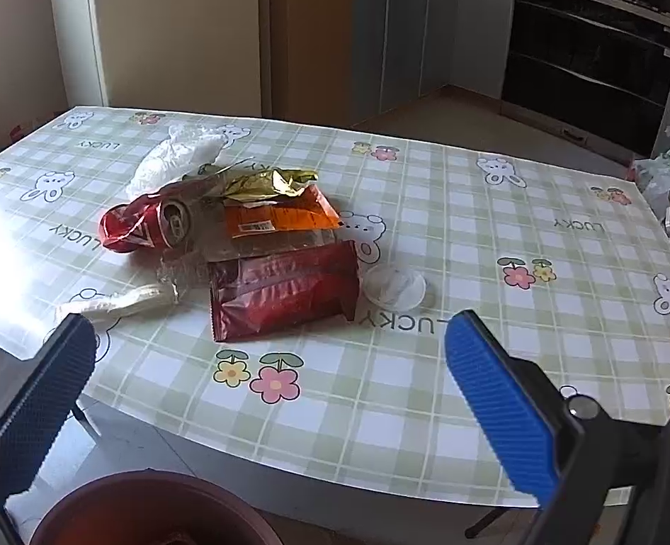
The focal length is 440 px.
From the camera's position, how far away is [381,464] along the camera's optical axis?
319mm

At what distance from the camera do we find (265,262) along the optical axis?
1.397ft

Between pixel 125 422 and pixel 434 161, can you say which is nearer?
pixel 434 161

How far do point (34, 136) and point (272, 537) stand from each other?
0.836m

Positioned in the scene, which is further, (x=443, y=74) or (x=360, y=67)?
(x=443, y=74)

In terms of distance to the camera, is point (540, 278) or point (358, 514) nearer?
point (540, 278)

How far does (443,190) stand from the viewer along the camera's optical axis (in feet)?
2.035

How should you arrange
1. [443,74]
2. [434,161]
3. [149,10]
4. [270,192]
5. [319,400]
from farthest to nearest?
1. [443,74]
2. [149,10]
3. [434,161]
4. [270,192]
5. [319,400]

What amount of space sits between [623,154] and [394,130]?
123.2cm

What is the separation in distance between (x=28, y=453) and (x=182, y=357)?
0.319 meters

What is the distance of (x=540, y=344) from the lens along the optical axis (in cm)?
41.0

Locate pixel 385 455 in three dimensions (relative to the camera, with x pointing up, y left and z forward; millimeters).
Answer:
(-145, -43, 323)

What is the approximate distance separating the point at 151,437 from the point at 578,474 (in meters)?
0.883

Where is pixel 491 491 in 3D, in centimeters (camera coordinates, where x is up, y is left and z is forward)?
(-17.8, -12.9, 30.2)

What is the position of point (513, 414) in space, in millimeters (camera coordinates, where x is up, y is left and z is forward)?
(-32, -39, 86)

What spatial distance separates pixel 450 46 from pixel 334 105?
1.116 metres

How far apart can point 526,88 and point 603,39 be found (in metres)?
0.525

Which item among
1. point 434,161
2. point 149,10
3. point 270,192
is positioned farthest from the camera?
point 149,10

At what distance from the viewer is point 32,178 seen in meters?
0.580

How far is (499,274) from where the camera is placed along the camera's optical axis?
0.487 metres

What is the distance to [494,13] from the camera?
72.99 inches

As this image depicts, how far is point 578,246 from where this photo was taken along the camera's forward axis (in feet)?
1.752

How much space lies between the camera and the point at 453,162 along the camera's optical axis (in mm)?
689
